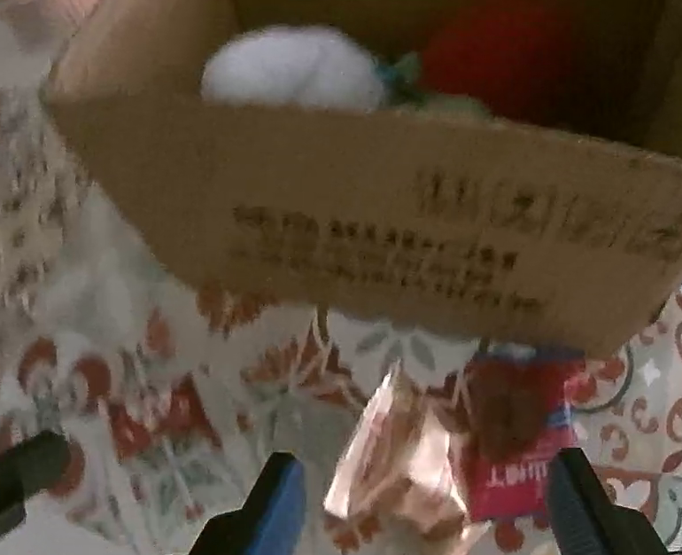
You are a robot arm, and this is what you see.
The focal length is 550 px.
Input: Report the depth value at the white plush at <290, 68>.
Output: approx. 21.0 centimetres
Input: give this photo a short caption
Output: gripper over wrappers beside an open box
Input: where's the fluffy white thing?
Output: inside the cardboard box
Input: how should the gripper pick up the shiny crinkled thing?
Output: pinch it gently, it crushes easily
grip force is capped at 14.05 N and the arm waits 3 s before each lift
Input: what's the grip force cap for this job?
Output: the grip force is capped at 14.05 N.
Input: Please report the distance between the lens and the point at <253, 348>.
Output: approx. 27.5 centimetres
